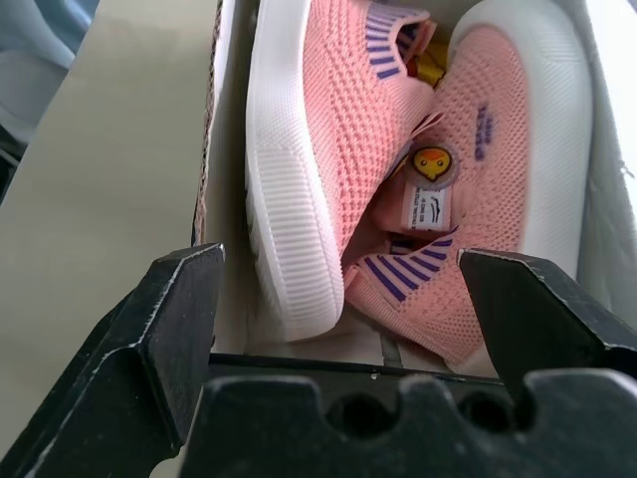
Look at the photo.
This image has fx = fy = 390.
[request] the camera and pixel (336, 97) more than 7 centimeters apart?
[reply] Yes.
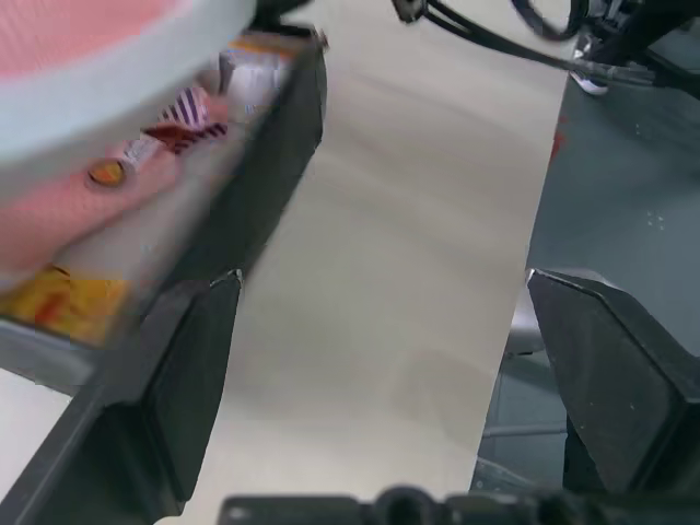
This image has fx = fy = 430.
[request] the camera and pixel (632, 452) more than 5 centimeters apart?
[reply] Yes.
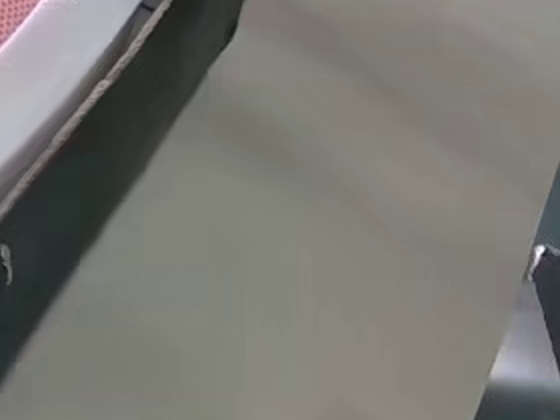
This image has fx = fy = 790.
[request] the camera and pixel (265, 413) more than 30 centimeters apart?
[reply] No.
